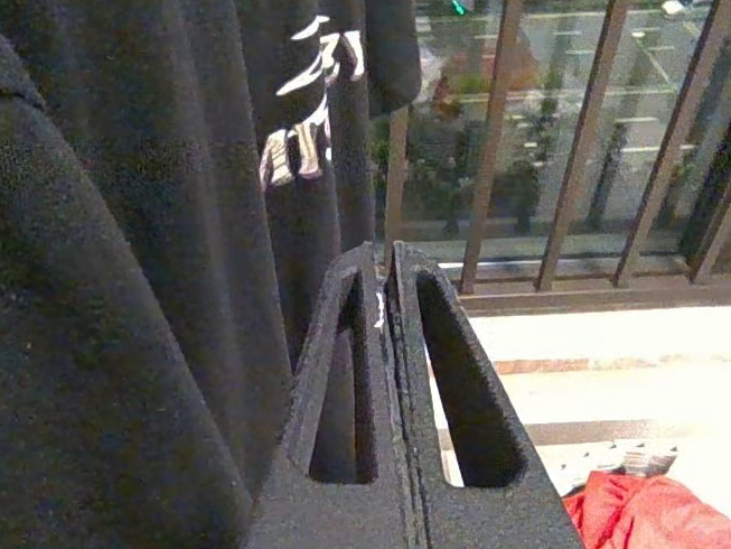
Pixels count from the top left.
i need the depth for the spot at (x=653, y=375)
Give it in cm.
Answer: 133.7 centimeters or so.
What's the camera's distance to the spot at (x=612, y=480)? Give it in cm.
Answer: The spot at (x=612, y=480) sits about 95.2 centimeters away.
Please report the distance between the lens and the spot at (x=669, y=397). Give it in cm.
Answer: About 140.1 centimeters.
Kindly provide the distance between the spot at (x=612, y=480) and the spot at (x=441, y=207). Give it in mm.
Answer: Close to 478 millimeters.
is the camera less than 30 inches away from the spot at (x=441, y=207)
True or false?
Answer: false
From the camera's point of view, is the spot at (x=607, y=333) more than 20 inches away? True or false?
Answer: true
